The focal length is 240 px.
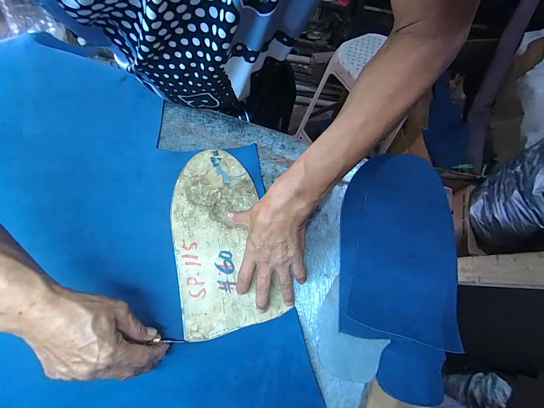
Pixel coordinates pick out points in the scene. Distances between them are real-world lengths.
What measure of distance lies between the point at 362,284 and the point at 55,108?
599mm

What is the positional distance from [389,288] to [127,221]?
0.416 meters

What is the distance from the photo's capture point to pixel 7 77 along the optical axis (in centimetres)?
42.3

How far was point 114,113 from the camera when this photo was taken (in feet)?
1.424

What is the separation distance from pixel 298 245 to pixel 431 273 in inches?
8.61

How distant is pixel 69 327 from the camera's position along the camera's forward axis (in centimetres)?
23.8

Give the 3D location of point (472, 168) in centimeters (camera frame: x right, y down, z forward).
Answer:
(97.4, -17.2, 117.6)

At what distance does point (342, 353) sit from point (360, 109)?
1.040 ft

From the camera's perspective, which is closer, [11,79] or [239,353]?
[239,353]

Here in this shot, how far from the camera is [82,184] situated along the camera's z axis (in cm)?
40.0

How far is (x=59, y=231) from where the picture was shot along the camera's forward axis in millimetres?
370

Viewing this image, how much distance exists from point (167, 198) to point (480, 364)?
150.4 centimetres

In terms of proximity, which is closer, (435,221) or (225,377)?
(225,377)

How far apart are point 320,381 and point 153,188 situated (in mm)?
380

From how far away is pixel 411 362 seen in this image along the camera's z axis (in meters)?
0.327

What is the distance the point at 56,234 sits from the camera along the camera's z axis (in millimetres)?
368

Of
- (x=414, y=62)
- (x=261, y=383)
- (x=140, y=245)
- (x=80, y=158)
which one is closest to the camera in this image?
(x=414, y=62)

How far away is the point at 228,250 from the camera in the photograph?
1.234 feet

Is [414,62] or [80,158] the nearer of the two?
[414,62]

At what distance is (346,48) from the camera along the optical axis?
92.4 cm

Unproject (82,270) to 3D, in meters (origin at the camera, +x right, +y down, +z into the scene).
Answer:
(-0.276, 0.098, 0.354)

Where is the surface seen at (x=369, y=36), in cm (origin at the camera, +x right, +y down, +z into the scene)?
(38.5, -65.8, 95.6)

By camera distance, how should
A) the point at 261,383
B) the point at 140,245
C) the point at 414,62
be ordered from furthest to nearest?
1. the point at 140,245
2. the point at 261,383
3. the point at 414,62
